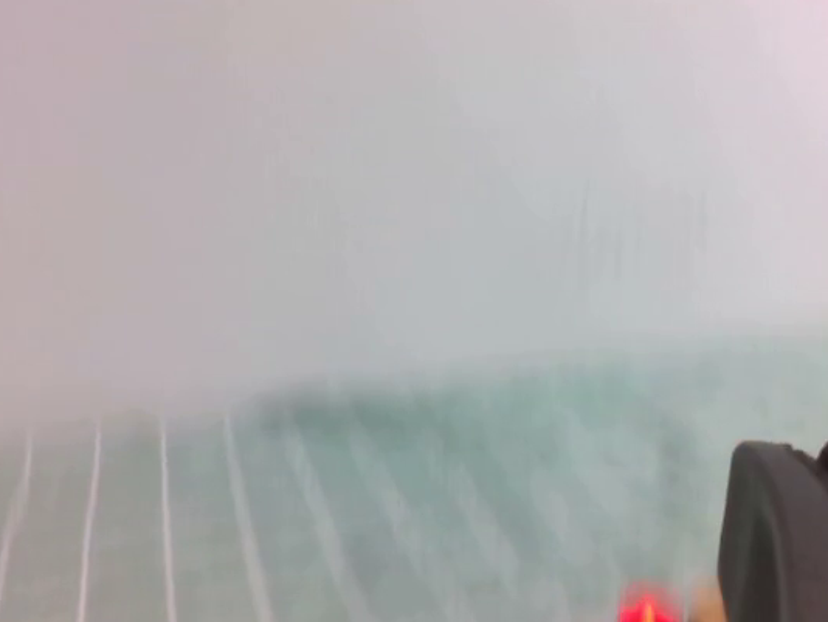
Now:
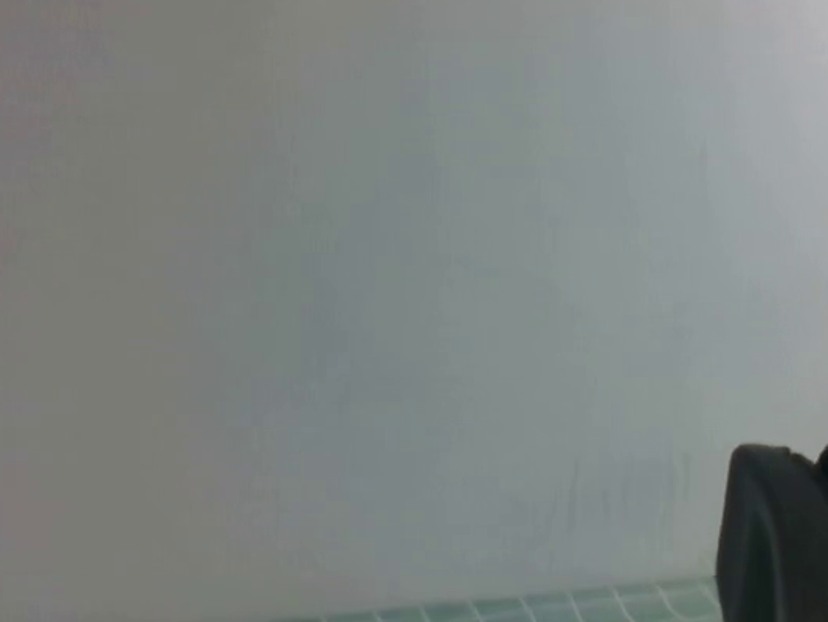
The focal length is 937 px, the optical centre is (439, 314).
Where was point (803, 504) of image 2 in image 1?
on the gripper
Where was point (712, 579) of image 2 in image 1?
[726, 335]
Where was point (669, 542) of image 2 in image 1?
[678, 298]
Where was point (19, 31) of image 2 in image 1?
out of view
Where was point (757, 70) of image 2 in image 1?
out of view
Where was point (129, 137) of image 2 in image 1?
out of view
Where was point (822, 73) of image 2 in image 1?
out of view
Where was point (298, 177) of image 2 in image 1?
out of view
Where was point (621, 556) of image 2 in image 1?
[629, 314]
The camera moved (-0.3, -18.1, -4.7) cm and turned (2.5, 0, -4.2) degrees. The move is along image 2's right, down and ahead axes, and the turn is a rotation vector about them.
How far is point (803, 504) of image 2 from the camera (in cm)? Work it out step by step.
Match in image 1: it moves with the camera, so can't triangulate
Estimated depth ≈ 9.6 cm
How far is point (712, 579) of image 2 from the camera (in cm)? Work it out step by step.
Match in image 1: (726, 335)
Lens distortion: small
Corrected for the turn = (726, 335) rotated by (-2.5, 0, 4.2) degrees = (723, 397)
Parallax in y = 397 - 579 = -182 px
Pixels from centre = 397 - 314 = 83 px
Depth = (focal length * move down - pixels from centre * move ahead) / parallax = (937 * (-18.1) - 83 * (-4.7)) / (-182) = (-16959.7 - (-390.1)) / (-182) = -16569.6 / (-182) = 91.0 cm
